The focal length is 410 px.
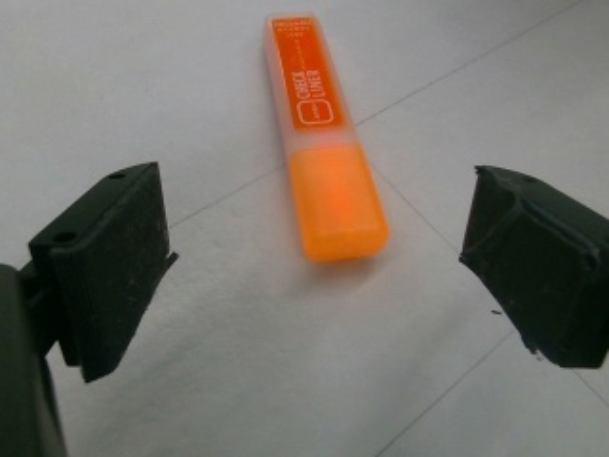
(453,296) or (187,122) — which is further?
(187,122)

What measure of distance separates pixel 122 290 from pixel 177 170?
0.079 metres

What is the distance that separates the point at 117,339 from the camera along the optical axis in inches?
3.03

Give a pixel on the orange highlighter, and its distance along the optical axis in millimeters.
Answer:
(324,143), 138 millimeters

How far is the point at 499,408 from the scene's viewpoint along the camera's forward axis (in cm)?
11.9

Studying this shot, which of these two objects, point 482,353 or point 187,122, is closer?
point 482,353

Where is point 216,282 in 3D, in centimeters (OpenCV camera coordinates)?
(-2.8, 1.7, 13.1)

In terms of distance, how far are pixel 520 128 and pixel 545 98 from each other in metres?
0.024

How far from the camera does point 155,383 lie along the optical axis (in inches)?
4.50

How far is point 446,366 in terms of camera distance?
4.87 inches

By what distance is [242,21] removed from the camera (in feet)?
0.633

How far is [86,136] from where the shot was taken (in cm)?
15.4

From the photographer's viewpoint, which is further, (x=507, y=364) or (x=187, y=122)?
(x=187, y=122)

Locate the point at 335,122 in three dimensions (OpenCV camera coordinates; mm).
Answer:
(11, -37, 144)

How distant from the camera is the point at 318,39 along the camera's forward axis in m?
0.167

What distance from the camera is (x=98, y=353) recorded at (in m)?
0.073

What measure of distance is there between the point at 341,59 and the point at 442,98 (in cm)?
4.7

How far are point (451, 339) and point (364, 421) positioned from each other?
37 mm
